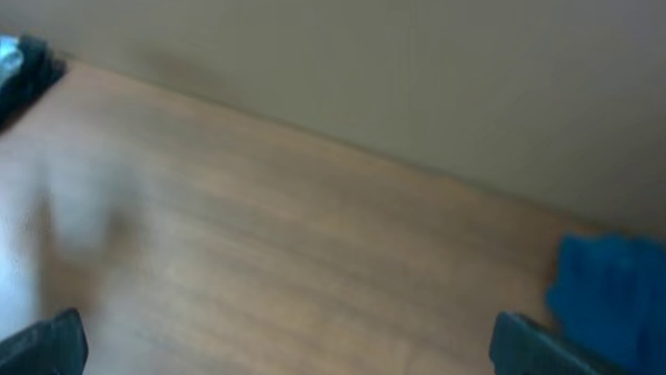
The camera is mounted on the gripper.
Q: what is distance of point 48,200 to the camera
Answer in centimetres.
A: 54 centimetres.
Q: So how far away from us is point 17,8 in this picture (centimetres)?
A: 68 centimetres.
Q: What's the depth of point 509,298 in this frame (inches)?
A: 22 inches.
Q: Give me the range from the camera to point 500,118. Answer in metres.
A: 0.59 metres.
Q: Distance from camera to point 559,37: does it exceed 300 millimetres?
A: Yes.
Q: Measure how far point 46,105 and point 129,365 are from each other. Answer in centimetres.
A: 47 centimetres.
